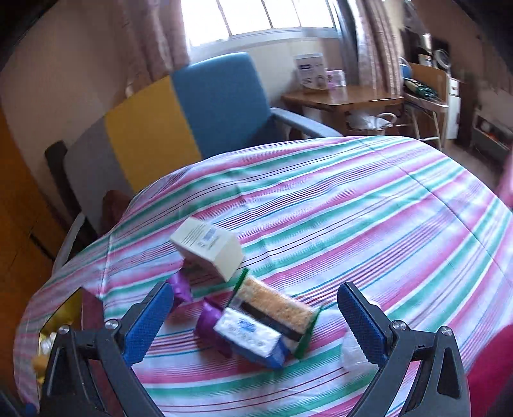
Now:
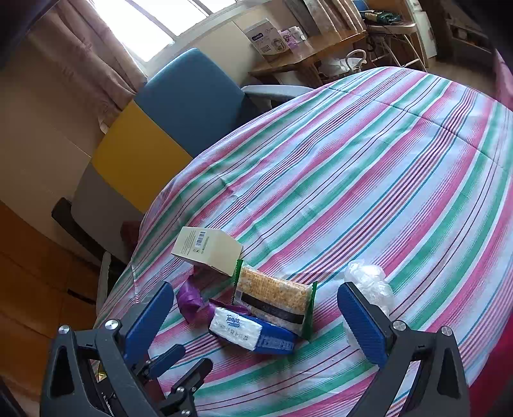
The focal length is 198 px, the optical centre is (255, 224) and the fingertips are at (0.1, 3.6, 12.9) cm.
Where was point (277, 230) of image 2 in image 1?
[285, 251]
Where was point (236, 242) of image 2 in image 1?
[240, 250]
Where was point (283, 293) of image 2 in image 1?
[288, 310]
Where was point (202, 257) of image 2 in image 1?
[207, 253]
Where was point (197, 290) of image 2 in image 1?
[188, 285]
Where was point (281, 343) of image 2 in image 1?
[280, 356]
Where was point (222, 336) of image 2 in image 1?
[230, 338]
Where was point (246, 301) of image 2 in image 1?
[245, 309]
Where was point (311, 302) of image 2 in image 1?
[313, 323]
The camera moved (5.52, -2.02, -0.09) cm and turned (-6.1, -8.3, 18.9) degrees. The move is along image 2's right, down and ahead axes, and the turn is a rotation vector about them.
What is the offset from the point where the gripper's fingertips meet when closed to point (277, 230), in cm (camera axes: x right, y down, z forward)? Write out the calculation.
In image 1: (285, 251)
Lens distortion: small
Corrected for the turn = (285, 251) rotated by (6.1, 8.3, -18.9) degrees = (318, 214)
Disparity in x = 318 − 277 = 41 px
Pixels from centre = 318 − 255 = 63 px
Depth = (focal length × move right − pixels from centre × move ahead) / disparity = (198 × 5.52 − 63 × (-0.09)) / 41 = (1092.96 − (-5.67)) / 41 = 1098.63 / 41 = 26.8 cm
Right of the camera = (x − centre x) × depth / focal length = (277 − 255) × 26.8 / 198 = 3.0 cm
Down from the camera = (y − centre y) × depth / focal length = (230 − 224) × 26.8 / 198 = 0.8 cm
Offset = (right, down, depth) − fingertips = (3.0, 0.8, 26.8) − (0.1, 3.6, 12.9) = (2.9, -2.8, 13.9) cm
Is that point where the fingertips would close? no
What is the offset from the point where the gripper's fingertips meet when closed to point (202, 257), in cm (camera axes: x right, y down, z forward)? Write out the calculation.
In image 1: (207, 253)
Lens distortion: small
Corrected for the turn = (207, 253) rotated by (6.1, 8.3, -18.9) degrees = (245, 241)
Disparity in x = 245 − 202 = 43 px
Pixels from centre = 245 − 255 = -10 px
Depth = (focal length × move right − pixels from centre × move ahead) / disparity = (198 × 5.52 − (-10) × (-0.09)) / 43 = (1092.96 − 0.9) / 43 = 1092.06 / 43 = 25.4 cm
Right of the camera ≈ -7.0 cm
Down from the camera ≈ 4.4 cm
Offset = (right, down, depth) − fingertips = (-7.0, 4.4, 25.4) − (0.1, 3.6, 12.9) = (-7.1, 0.8, 12.5) cm
Is that point where the fingertips would close? no
